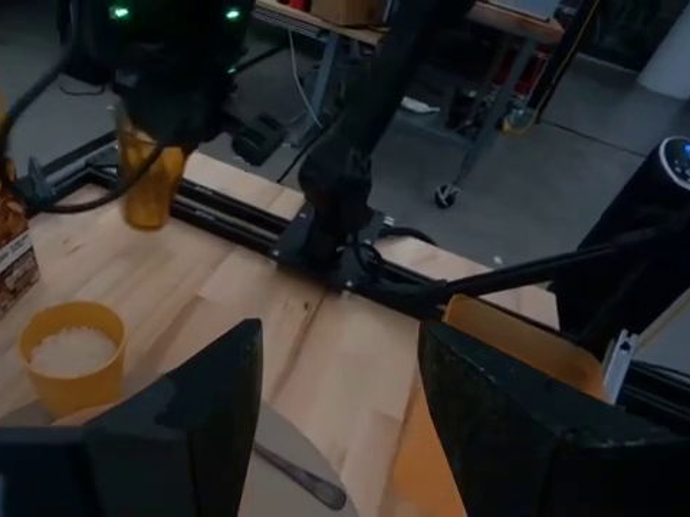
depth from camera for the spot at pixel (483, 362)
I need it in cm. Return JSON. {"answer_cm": 8.2}
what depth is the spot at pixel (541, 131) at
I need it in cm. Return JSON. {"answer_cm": 414.0}
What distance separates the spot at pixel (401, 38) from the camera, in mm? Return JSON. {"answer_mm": 491}
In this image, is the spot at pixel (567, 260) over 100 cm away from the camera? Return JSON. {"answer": false}
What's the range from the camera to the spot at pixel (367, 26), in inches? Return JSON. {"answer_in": 95.5}
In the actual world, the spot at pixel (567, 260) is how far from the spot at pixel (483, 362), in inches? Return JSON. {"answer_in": 20.2}
